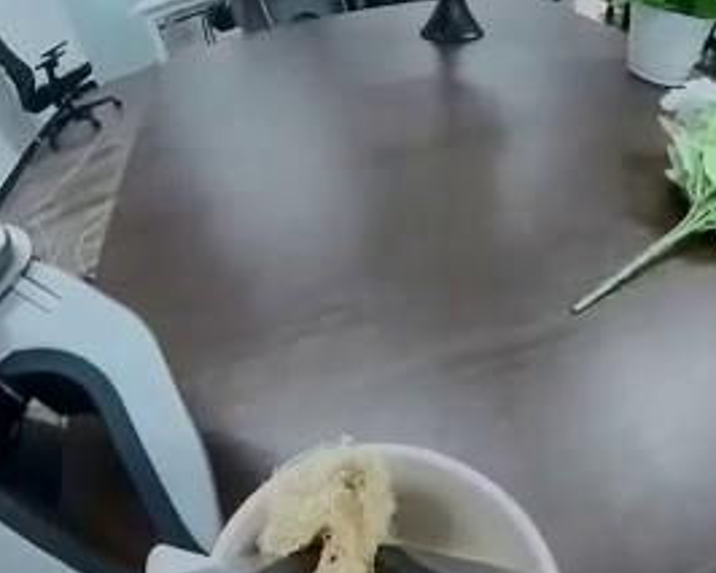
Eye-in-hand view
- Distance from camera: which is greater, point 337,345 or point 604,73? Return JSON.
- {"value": "point 604,73"}
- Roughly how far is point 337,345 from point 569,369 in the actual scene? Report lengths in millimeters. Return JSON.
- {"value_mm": 127}
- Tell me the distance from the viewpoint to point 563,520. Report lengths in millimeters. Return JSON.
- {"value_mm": 146}
